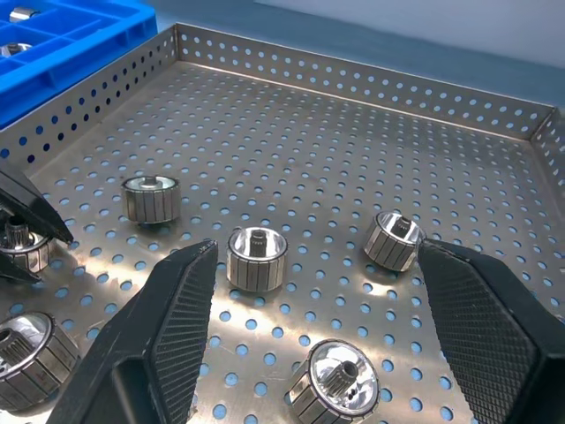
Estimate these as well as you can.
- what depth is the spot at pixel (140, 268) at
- ~226 millimetres
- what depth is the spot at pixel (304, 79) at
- ~423 millimetres
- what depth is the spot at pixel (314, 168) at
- ~324 millimetres
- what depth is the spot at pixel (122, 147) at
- ~312 millimetres
